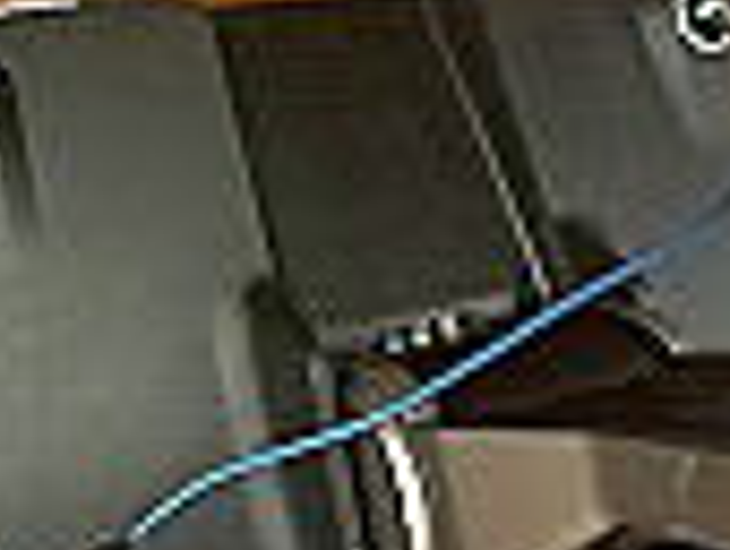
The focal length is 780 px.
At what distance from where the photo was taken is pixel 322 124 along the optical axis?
506 mm

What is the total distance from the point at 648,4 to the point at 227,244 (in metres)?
0.375

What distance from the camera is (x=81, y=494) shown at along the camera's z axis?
0.377 m

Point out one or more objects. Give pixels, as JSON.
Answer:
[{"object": "thin blue cable", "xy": [674, 244]}]

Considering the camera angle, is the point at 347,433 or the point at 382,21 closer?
the point at 347,433

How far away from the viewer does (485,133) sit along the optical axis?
0.548m

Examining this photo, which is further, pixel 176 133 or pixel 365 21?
pixel 365 21

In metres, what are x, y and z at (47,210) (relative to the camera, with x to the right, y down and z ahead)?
(-0.171, -0.035, 0.400)

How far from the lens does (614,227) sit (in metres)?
0.543

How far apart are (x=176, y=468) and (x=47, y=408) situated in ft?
0.239

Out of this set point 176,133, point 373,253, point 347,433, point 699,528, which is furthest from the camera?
point 373,253

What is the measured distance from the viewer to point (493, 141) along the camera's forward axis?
1.792 ft

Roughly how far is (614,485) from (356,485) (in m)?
0.143

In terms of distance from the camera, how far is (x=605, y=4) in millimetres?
585

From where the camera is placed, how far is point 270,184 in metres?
0.482

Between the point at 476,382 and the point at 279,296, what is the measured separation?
0.116 metres

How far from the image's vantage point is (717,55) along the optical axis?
612mm

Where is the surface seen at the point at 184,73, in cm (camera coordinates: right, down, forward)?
(-10.7, -12.0, 44.7)
